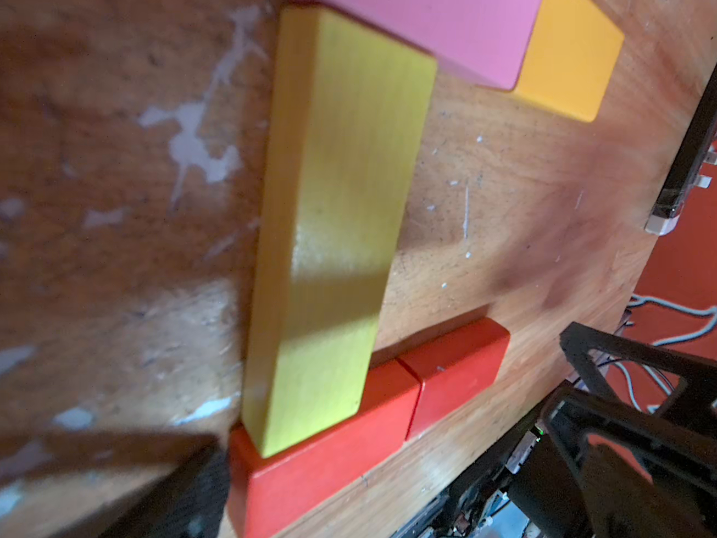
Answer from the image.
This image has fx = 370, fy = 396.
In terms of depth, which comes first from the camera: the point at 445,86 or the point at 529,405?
the point at 445,86

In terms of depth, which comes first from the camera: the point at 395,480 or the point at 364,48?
the point at 364,48

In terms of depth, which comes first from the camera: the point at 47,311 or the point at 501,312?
the point at 47,311

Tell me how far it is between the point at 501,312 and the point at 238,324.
5.4 in

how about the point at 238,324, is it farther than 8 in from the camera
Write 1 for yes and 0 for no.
0

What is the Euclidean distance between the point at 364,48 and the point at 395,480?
7.0 in

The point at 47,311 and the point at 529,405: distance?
12.5 in

